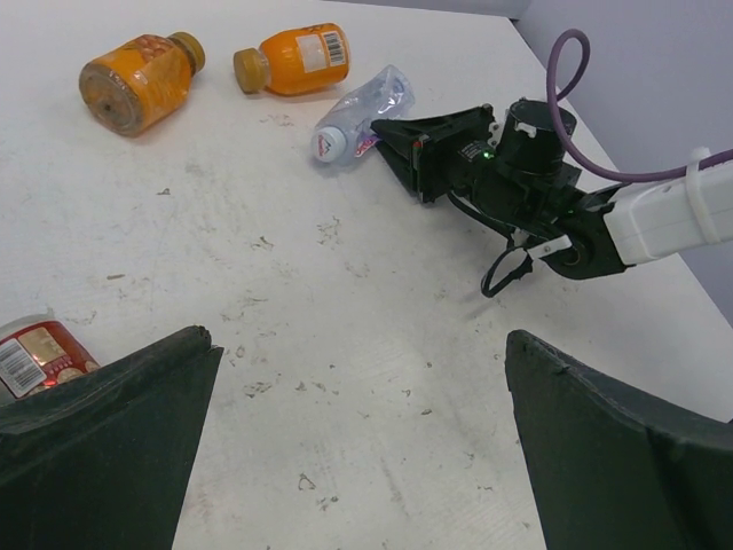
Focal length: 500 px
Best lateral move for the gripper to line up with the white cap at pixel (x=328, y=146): left.
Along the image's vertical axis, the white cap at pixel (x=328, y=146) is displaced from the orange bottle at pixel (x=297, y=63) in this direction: down.
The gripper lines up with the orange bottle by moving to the left.
